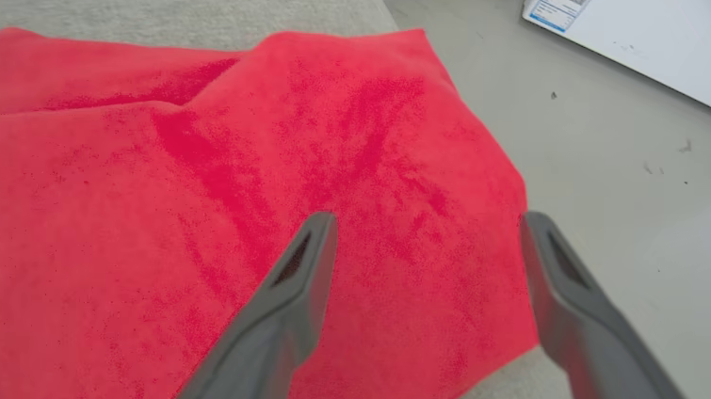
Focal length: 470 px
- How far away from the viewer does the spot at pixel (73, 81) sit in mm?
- around 177mm
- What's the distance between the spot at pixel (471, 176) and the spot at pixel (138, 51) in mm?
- around 139mm
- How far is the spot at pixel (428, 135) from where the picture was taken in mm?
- around 171mm
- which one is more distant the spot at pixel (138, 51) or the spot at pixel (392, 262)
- the spot at pixel (138, 51)
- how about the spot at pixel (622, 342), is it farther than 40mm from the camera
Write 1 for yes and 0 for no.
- 1
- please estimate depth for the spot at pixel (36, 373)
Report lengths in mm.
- around 127mm
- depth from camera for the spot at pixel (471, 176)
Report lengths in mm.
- around 169mm
